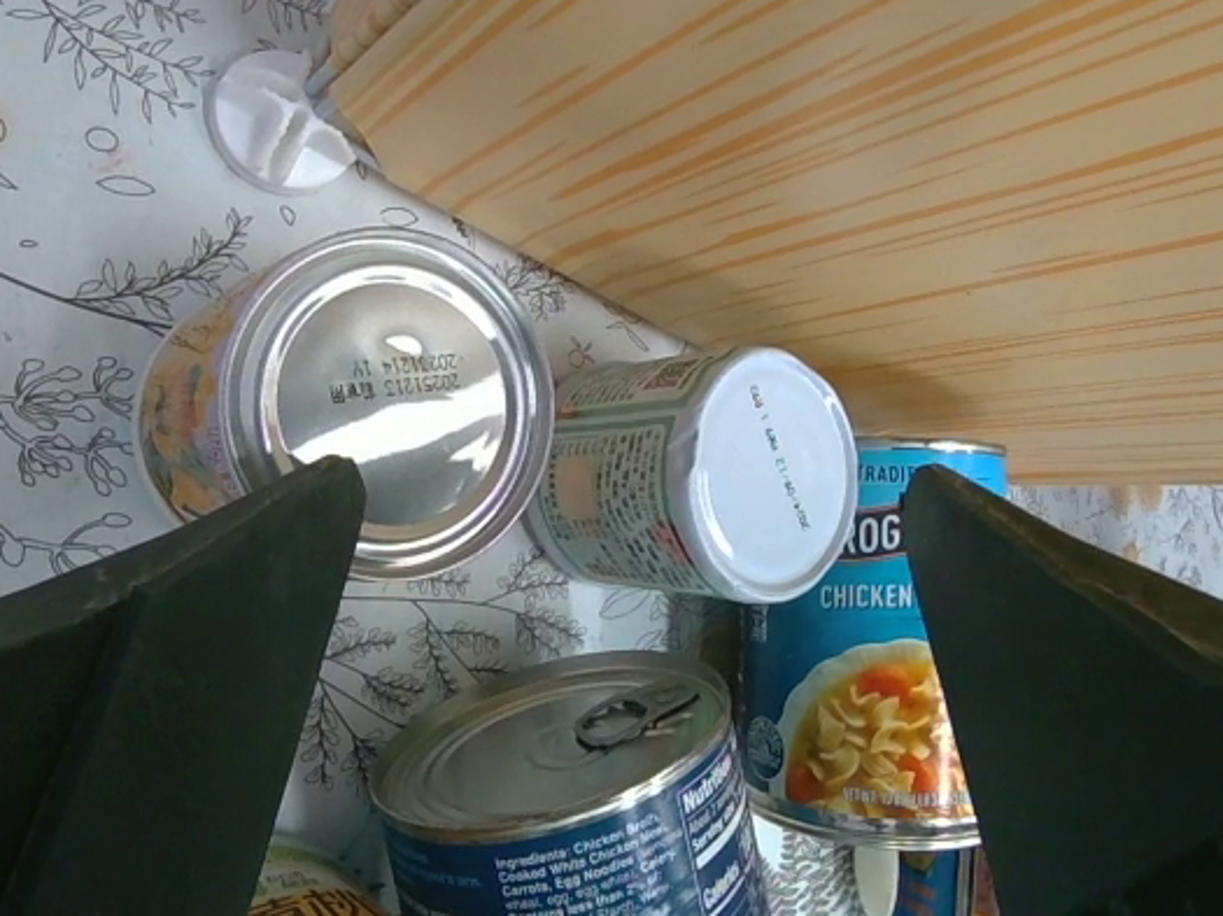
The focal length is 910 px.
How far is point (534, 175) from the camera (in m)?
0.219
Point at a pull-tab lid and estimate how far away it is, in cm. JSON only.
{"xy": [548, 747], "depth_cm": 21.5}
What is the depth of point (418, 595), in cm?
24.0
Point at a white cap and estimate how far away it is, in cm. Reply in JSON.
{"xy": [269, 134], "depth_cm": 21.4}
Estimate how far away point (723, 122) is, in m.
0.180
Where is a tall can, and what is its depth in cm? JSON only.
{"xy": [853, 758], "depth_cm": 24.9}
